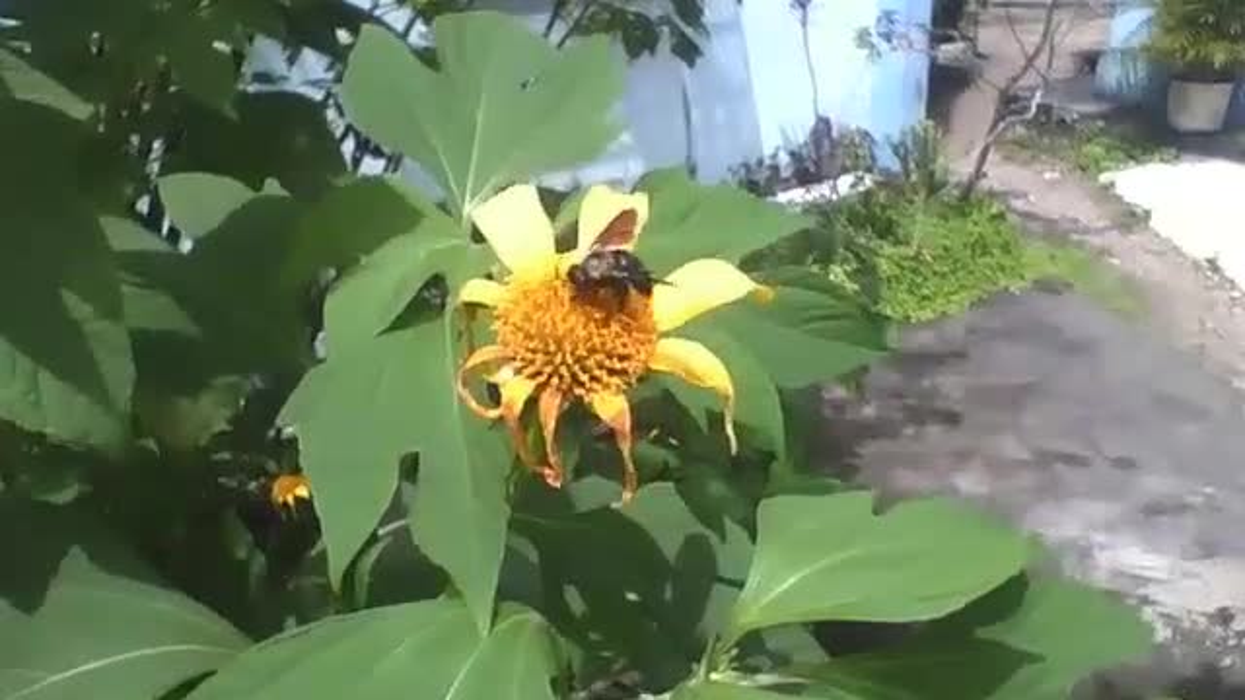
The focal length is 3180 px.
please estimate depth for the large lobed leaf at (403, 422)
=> Around 65.7 centimeters.
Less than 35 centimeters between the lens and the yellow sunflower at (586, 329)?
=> no
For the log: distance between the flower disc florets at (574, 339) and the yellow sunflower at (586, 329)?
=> Estimated: 0.3 centimeters.
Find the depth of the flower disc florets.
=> Estimated at 65.7 centimeters.
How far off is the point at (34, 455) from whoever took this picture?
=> I'd estimate 68.9 centimeters.
